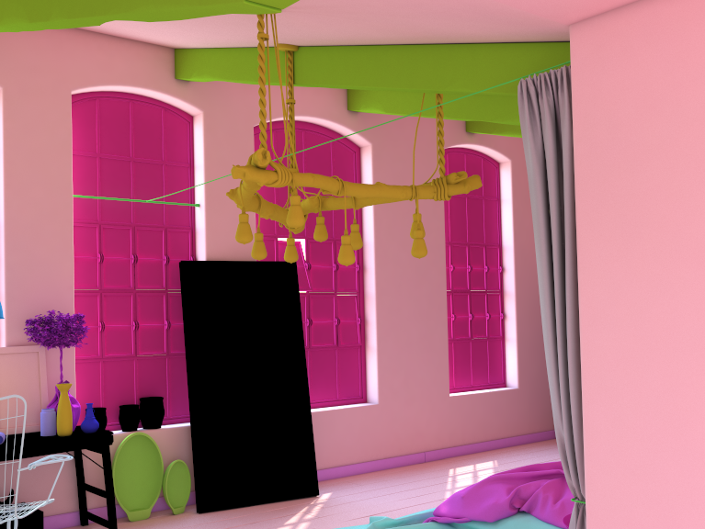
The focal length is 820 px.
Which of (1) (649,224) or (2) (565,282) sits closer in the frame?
(1) (649,224)

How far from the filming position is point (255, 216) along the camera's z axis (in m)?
7.91

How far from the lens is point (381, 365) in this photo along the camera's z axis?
878 centimetres

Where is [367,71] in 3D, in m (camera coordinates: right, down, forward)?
(0.10, -1.26, 5.34)

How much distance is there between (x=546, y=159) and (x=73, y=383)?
451 cm

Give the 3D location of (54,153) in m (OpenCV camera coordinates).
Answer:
(-2.44, -0.91, 6.73)

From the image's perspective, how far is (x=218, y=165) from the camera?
7687 mm

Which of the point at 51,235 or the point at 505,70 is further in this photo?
the point at 51,235

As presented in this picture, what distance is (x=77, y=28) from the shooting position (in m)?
6.93

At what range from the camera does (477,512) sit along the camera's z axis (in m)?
5.90

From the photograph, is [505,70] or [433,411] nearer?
[505,70]

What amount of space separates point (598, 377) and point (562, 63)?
1.47 m

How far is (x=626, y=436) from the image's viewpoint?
135 inches

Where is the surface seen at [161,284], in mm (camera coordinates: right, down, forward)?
(-1750, 182, 7472)

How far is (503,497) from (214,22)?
3.83 meters

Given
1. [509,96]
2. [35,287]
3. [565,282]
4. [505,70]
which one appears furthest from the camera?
[509,96]

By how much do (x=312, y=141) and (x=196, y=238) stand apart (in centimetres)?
178

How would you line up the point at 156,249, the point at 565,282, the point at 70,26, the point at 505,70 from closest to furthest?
1. the point at 565,282
2. the point at 70,26
3. the point at 505,70
4. the point at 156,249

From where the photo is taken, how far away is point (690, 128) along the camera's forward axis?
10.7ft

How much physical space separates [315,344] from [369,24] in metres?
4.59

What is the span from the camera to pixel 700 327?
10.5 ft

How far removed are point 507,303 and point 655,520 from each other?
280 inches

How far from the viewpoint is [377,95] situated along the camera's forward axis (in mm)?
8352
